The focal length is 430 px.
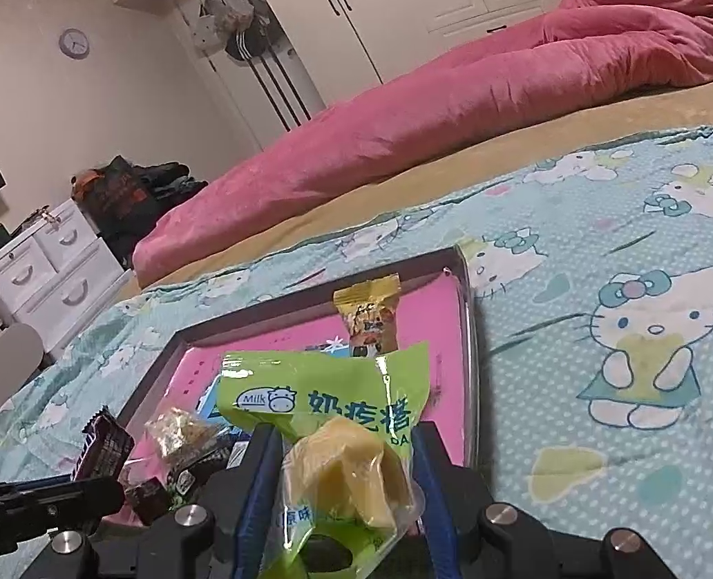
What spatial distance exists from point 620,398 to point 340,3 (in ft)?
8.935

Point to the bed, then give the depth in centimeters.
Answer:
(664, 270), 22.2 centimeters

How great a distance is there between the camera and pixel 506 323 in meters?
0.269

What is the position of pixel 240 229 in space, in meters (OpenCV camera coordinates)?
(-0.195, -0.104, 0.698)

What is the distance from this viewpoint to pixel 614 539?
6.1cm

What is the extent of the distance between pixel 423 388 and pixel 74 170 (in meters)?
2.382

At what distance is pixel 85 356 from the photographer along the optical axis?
577mm

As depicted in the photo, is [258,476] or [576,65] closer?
[258,476]

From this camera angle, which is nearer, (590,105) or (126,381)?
(126,381)

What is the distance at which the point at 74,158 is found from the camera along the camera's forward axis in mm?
1849

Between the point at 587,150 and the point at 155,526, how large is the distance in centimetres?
50.8

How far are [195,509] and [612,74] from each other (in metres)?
0.772

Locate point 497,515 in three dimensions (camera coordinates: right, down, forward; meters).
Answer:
(0.028, 0.044, 0.072)

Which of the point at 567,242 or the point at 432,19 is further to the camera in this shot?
the point at 432,19

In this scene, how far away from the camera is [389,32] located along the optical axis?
226.4cm

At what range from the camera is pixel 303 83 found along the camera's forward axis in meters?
3.086

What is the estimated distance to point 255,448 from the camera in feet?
0.334

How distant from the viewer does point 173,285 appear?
672mm
